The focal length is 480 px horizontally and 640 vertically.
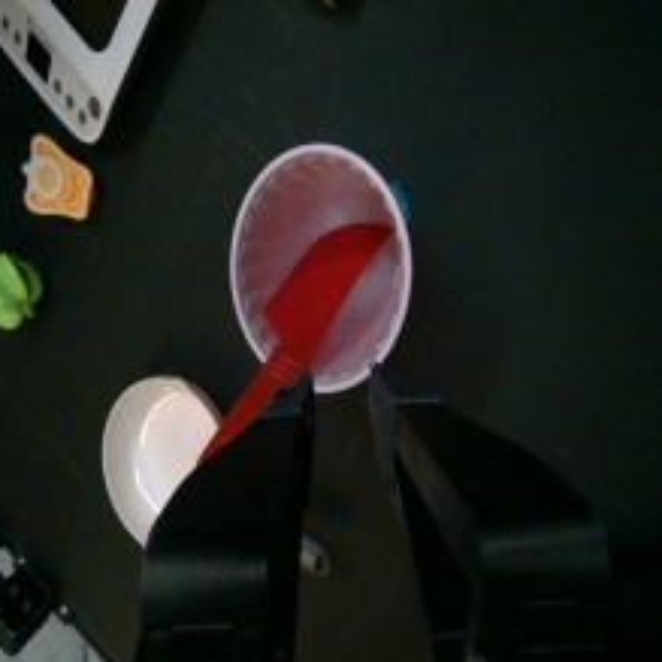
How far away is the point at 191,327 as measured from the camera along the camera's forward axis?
1.134 feet

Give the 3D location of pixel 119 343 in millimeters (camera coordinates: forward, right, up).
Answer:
(368, -167, -7)

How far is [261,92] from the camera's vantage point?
1.009ft

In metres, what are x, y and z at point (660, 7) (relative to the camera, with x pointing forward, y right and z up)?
(0.242, 0.165, 0.121)

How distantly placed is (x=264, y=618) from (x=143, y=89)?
33.3 centimetres

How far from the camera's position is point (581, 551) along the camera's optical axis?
0.072 metres

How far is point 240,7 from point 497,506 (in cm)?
30.3

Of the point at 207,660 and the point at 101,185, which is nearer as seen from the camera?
the point at 207,660

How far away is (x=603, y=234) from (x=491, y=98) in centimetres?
8.3

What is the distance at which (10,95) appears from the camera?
0.369 m

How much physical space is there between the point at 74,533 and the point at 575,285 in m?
0.426

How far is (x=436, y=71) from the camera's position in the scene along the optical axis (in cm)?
27.6

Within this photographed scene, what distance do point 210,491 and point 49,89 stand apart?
0.356 meters

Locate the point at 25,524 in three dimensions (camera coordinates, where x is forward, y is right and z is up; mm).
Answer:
(434, -289, -137)

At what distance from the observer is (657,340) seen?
10.24 inches

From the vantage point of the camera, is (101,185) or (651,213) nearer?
(651,213)

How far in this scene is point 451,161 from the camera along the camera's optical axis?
0.914ft

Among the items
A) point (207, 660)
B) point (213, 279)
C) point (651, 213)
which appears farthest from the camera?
point (213, 279)

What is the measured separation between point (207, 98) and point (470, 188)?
0.179 m

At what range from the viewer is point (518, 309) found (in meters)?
0.278

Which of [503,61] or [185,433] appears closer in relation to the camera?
[503,61]

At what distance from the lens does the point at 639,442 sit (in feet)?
0.882

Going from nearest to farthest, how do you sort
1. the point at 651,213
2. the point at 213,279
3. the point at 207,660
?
the point at 207,660, the point at 651,213, the point at 213,279
